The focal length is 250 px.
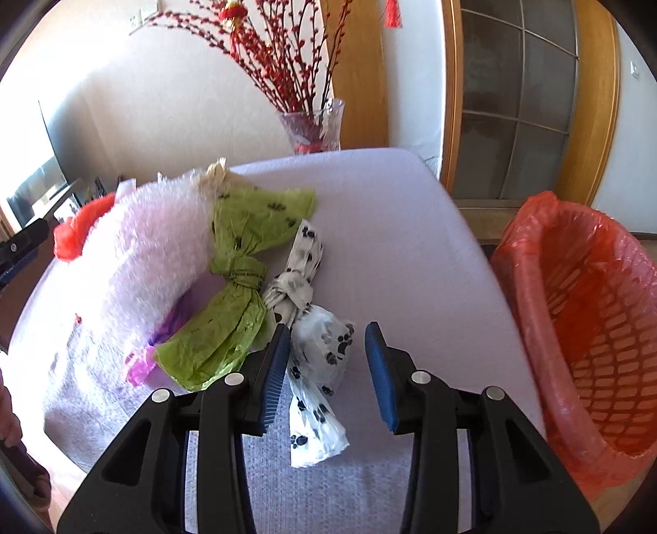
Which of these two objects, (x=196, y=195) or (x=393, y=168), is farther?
(x=393, y=168)

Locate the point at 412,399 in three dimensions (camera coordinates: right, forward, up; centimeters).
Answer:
(2.6, 6.7, -4.1)

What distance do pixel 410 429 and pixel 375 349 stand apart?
0.126 feet

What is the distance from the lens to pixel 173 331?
0.13 metres

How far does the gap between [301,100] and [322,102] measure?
44mm

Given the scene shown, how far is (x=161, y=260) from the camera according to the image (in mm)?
133

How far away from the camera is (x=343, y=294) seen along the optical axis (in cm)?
15.9

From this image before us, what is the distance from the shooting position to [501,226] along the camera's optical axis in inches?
45.03

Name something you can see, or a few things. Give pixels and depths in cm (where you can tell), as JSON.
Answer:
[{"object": "purple scrap", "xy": [139, 362], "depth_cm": 12.1}, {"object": "red bag", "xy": [596, 327]}, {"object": "white paw-print bag", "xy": [320, 362], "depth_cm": 10.2}, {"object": "bubble wrap", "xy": [155, 247], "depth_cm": 13.8}, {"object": "knotted green bag", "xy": [243, 262], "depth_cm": 15.5}]

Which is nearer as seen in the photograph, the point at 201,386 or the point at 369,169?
the point at 201,386

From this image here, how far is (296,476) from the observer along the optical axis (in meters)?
0.09

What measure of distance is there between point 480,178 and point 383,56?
0.89 metres

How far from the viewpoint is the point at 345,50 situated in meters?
0.53

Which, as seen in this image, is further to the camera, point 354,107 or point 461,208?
point 461,208

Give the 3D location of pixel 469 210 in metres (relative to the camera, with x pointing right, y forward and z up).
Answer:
(0.802, 1.255, 0.319)

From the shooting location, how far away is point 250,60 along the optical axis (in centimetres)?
31.2

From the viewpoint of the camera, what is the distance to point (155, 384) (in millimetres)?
124

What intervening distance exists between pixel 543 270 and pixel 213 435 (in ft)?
0.69
